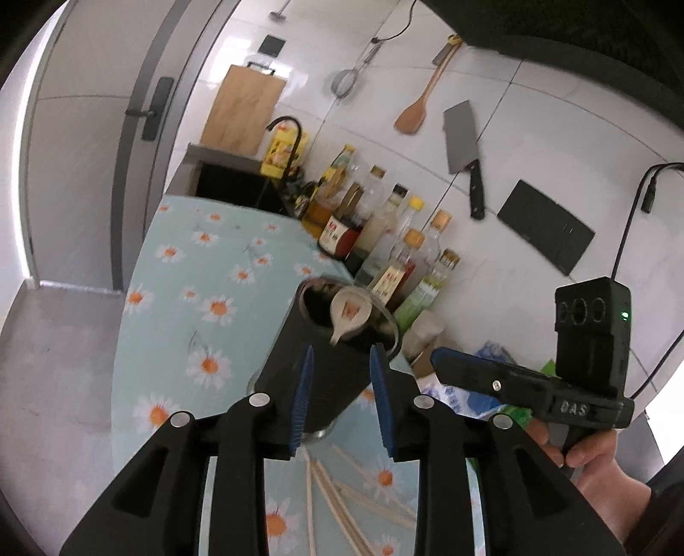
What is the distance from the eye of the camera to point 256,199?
105.2 cm

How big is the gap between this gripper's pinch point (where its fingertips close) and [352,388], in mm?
104

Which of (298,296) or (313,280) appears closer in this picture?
(298,296)

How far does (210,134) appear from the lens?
837 millimetres

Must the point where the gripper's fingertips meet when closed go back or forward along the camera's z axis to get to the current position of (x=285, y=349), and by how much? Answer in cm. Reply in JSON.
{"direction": "forward", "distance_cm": 8.7}

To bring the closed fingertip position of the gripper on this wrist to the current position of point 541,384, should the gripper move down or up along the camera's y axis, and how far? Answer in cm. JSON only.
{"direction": "down", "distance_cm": 2.1}

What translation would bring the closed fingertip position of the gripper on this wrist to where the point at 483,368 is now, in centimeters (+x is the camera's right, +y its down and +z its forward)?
(8.7, 1.6, 1.2)

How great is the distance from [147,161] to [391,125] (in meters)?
0.99

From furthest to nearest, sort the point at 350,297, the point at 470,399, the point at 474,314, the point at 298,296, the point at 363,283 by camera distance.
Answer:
the point at 363,283 > the point at 474,314 > the point at 470,399 > the point at 350,297 > the point at 298,296

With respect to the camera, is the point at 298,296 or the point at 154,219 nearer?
the point at 298,296

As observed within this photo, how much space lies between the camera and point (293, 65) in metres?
0.78

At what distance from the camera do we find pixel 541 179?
0.34 metres

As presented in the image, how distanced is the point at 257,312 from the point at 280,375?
12.86 inches

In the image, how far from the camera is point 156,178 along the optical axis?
86.6cm

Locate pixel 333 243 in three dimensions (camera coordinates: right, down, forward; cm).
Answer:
(-2.5, -10.6, 65.0)

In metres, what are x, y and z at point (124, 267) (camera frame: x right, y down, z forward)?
(-1.170, -0.098, 1.049)

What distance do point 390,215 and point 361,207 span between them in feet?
0.28

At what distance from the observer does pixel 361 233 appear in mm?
614

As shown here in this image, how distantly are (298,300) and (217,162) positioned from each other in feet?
3.21

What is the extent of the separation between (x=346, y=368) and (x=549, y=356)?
0.35 metres

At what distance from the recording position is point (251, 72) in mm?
727

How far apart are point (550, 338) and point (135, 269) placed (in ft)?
2.20

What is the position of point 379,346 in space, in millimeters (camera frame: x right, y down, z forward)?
(16, 27, 116)

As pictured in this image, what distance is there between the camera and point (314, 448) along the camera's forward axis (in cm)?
26.6

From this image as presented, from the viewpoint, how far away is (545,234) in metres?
0.33

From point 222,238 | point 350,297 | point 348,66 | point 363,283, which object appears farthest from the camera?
point 348,66

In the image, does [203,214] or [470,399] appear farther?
[203,214]
